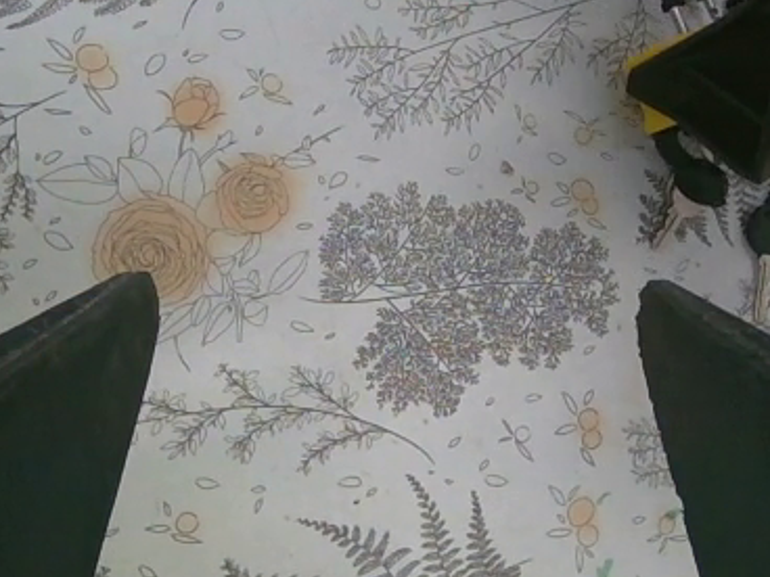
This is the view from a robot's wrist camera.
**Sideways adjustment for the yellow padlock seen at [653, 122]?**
4.3 inches right

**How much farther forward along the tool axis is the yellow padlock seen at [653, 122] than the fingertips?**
6.7 inches

